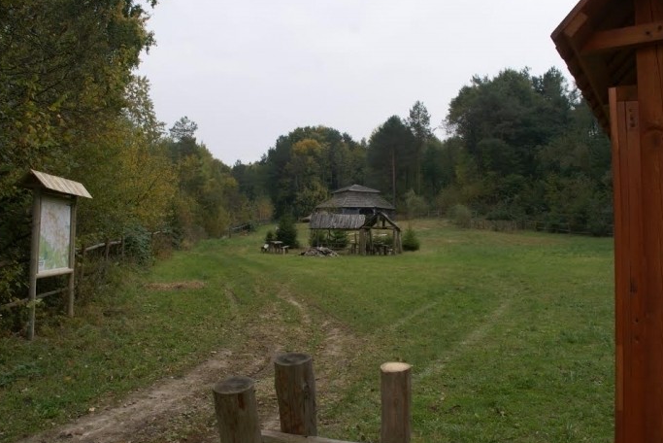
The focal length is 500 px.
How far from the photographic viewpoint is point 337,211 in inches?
1660

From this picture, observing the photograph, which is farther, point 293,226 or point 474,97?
point 474,97

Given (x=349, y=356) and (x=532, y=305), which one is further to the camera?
(x=532, y=305)

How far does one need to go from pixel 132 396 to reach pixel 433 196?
208ft

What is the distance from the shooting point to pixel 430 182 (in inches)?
2741

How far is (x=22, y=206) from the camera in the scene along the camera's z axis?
363 inches

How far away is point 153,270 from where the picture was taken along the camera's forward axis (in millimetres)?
19669

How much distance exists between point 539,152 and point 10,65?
56622 mm

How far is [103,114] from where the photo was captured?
11335 millimetres

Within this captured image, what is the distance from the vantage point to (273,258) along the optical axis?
90.2 ft

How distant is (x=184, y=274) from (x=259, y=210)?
47069 mm

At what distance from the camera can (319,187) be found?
215ft

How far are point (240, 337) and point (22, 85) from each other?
5.54 metres

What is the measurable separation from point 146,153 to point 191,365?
16253 mm

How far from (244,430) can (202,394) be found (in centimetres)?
388

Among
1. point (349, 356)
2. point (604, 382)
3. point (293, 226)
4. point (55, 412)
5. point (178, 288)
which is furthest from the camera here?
point (293, 226)

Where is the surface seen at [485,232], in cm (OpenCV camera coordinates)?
(1317, 96, 4298)

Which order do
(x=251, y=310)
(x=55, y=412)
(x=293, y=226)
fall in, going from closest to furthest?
(x=55, y=412) < (x=251, y=310) < (x=293, y=226)

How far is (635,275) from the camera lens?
298 cm

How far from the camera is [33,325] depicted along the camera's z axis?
834 centimetres

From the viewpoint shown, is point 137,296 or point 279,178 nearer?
point 137,296

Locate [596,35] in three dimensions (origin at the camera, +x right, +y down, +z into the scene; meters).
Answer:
(1.68, -1.18, 3.23)

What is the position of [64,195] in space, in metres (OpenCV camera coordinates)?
(-5.04, -0.48, 9.45)
